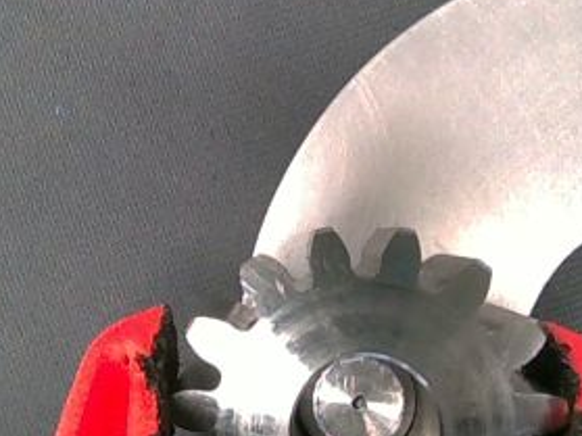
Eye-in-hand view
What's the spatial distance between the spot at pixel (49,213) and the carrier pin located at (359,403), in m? 0.067 meters
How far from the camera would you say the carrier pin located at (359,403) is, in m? 0.084 meters
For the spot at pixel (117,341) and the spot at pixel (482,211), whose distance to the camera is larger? the spot at pixel (482,211)
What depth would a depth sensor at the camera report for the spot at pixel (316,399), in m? 0.085 meters
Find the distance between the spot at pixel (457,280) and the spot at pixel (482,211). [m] 0.039 meters
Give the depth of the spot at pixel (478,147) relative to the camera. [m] 0.126 meters
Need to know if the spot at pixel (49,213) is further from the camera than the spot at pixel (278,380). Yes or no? yes
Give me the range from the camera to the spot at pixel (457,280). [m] 0.090 meters
